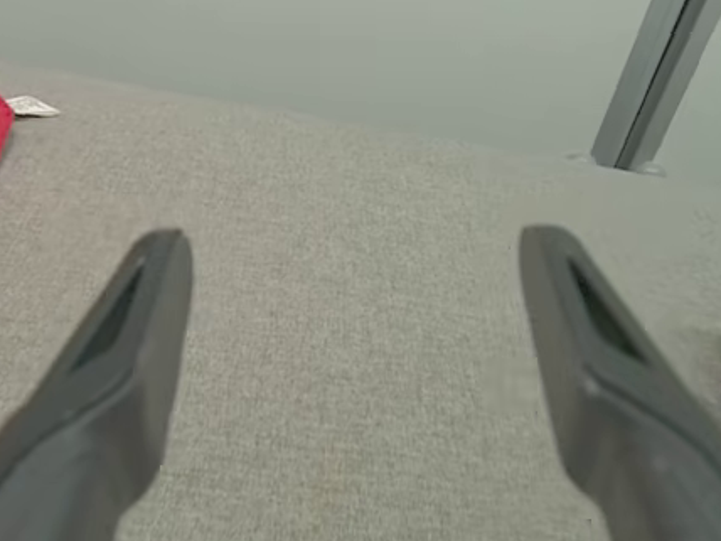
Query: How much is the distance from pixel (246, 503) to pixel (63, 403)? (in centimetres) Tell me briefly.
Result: The real-world distance between pixel (246, 503) and pixel (63, 403) is approximately 16.2 cm.
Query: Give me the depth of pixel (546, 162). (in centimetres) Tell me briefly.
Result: From where the picture was taken, pixel (546, 162) is about 45.5 cm away.
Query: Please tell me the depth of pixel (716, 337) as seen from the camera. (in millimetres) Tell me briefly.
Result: The camera is separated from pixel (716, 337) by 330 mm.
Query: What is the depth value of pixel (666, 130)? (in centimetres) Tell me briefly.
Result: From the lens, pixel (666, 130) is about 77.5 cm away.
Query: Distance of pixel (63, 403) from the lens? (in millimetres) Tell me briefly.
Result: Looking through the camera, pixel (63, 403) is about 78 mm away.
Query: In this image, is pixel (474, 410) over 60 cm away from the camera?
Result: no
